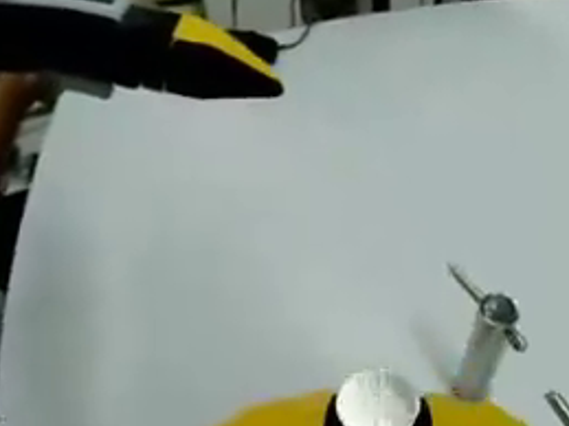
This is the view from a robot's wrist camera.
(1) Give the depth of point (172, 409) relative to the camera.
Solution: About 18.5 centimeters
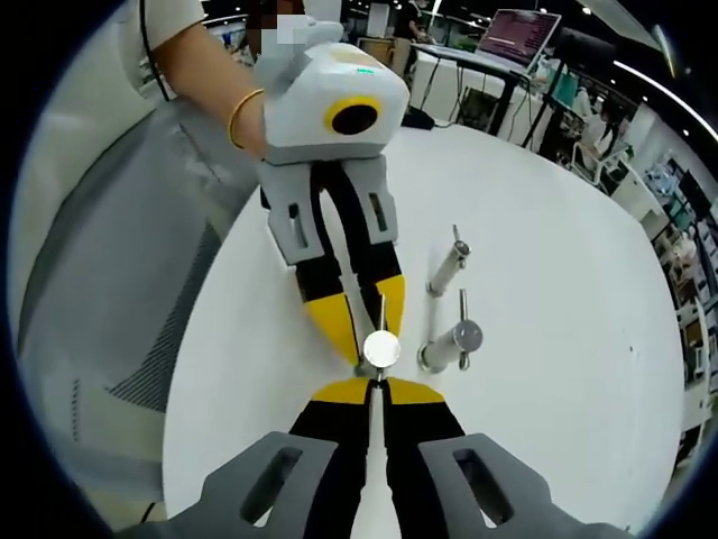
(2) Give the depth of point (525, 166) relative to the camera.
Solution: About 37.4 centimeters
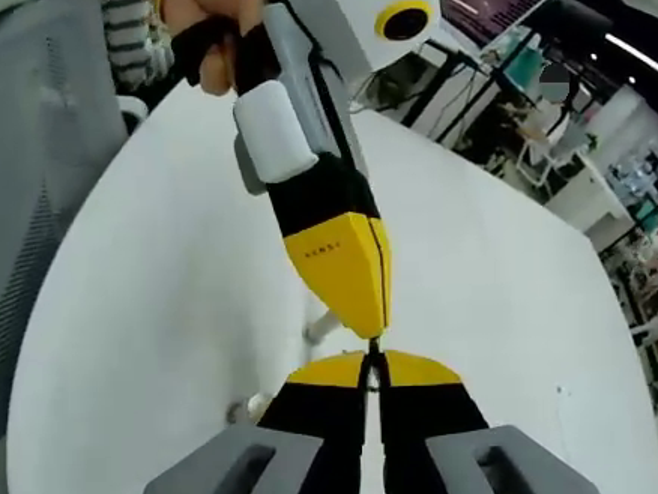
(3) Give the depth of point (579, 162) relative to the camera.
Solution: About 265.6 centimeters
